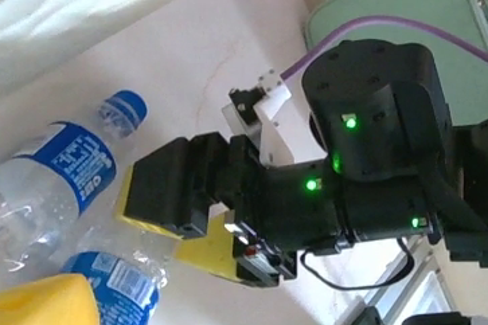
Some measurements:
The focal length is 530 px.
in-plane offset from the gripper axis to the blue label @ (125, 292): Left 11.7 centimeters; down 16.5 centimeters.
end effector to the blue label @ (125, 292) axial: 16.4 centimeters.
